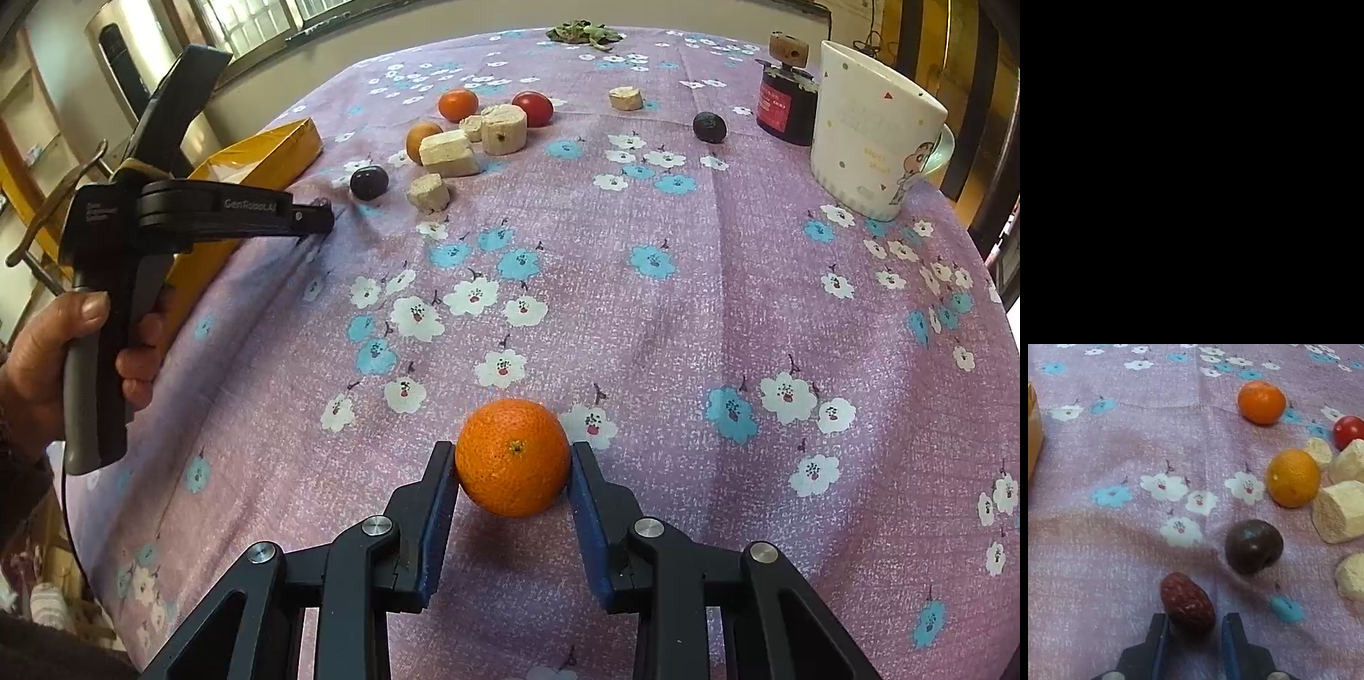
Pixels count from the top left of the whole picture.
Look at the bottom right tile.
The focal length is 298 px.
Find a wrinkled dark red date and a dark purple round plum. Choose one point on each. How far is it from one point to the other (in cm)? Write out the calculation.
Wrinkled dark red date: at (1186, 601), depth ≈ 11.9 cm
Dark purple round plum: at (1252, 547), depth ≈ 13.2 cm
Offset across the image ≈ 3.6 cm
Depth offset = 13.2 - 11.9 = 1.3 cm
Straight-line distance = sqrt(offset across the image^2 + depth offset^2) = sqrt(3.6^2 + 1.3^2) = 3.8 cm
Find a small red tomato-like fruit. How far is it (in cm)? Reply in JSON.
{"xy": [1352, 432], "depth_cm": 18.5}
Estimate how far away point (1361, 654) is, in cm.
12.6
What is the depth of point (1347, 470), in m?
0.168
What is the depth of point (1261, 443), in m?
0.194
